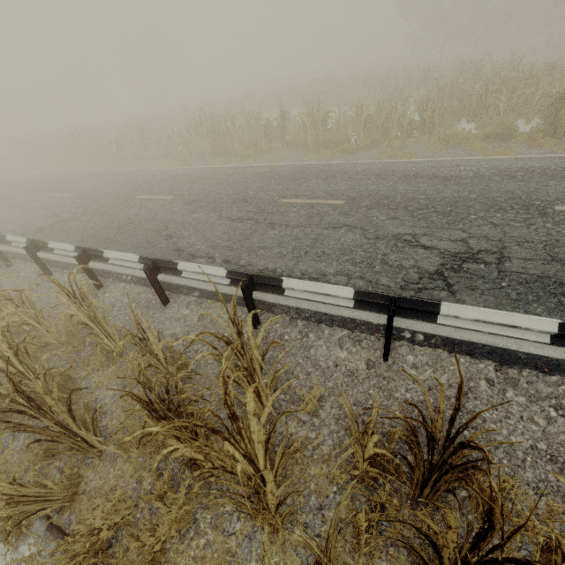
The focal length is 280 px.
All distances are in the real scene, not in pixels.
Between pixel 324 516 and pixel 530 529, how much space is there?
65.0 inches

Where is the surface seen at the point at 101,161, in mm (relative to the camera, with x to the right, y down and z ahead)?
(-11750, -7805, 18297)

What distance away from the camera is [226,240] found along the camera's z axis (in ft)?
21.7

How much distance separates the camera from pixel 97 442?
3.33 m

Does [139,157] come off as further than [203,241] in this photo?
Yes

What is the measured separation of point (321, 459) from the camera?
2.97m

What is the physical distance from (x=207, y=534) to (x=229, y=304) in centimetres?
315

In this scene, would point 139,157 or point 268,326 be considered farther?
point 139,157

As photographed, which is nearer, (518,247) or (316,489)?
(316,489)

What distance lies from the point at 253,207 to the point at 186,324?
13.5 feet

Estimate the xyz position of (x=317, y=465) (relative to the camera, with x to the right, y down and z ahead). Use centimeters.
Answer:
(36, 190, 293)

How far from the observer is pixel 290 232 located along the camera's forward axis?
6.39 m

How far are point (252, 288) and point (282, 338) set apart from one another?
904 millimetres

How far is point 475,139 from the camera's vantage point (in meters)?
10.0

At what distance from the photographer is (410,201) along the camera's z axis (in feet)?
21.6

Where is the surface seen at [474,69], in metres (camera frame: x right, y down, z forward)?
(10.57, -11.73, 15.55)

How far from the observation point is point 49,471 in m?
3.38

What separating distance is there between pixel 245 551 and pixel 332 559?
3.10ft

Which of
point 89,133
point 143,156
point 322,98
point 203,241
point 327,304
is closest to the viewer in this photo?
point 327,304

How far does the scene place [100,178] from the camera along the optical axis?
44.7 feet

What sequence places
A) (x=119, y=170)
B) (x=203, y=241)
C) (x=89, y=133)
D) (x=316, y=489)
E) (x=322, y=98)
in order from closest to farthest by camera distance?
(x=316, y=489), (x=203, y=241), (x=119, y=170), (x=89, y=133), (x=322, y=98)
